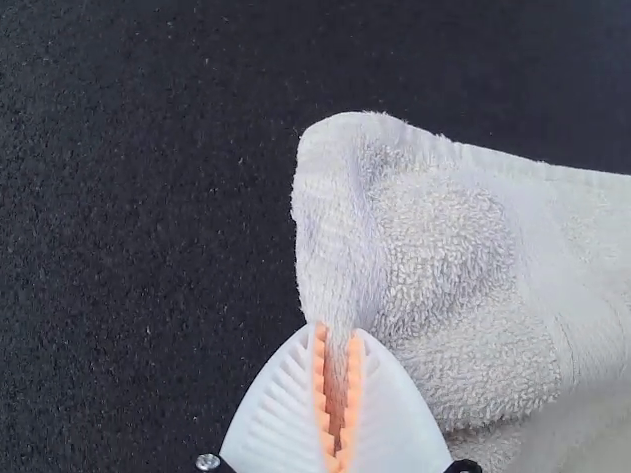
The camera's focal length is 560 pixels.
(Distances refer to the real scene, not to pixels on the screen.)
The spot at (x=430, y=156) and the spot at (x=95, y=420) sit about 122 mm from each other.
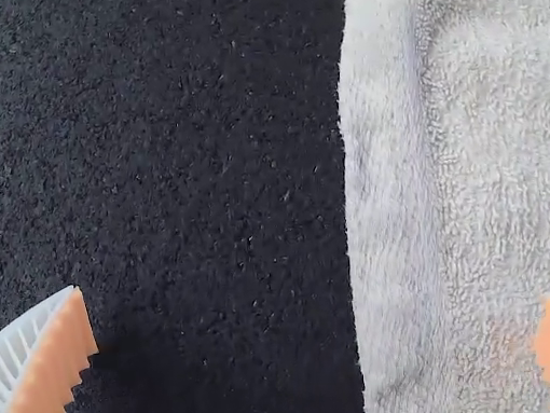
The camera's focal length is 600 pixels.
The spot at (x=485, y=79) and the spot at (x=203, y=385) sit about 90 mm from each other.
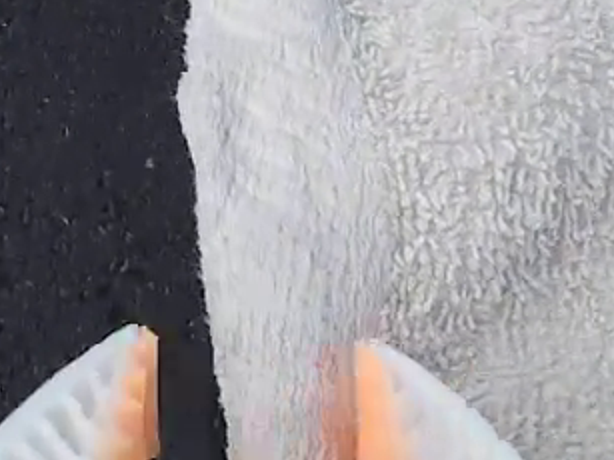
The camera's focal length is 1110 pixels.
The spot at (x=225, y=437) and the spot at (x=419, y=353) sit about 26 mm from each other.
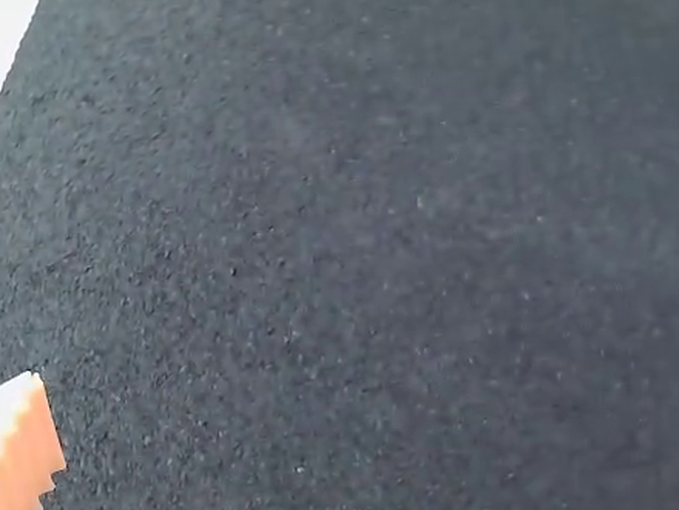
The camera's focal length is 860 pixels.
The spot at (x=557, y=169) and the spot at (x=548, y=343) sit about 69 mm from each other.
